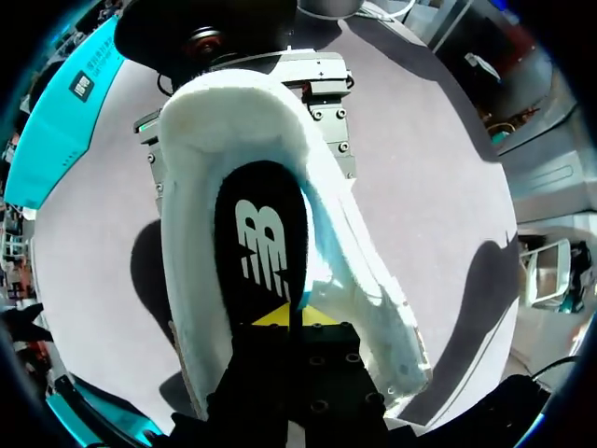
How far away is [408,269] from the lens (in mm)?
156

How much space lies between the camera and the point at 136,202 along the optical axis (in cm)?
14.9

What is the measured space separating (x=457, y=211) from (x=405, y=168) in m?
0.082

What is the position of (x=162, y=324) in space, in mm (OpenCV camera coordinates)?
(-127, 91, 139)

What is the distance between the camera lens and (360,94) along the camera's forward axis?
172mm

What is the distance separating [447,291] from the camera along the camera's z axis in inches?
6.13

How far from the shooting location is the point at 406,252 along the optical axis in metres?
0.157

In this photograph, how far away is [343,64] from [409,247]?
0.153 metres

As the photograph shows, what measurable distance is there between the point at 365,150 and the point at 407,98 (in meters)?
0.116

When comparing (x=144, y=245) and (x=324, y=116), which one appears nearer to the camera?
(x=324, y=116)

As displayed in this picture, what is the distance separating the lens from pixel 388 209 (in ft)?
0.524

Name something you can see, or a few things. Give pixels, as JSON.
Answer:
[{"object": "black insole", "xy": [262, 238]}]

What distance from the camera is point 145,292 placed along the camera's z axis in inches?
5.55

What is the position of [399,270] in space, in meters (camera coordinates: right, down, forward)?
(0.091, 0.037, 0.155)

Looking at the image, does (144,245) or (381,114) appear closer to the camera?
(144,245)

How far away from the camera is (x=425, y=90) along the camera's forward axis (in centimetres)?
18.1

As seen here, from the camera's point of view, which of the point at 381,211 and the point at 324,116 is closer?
the point at 324,116

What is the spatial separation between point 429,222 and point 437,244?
2.4 centimetres
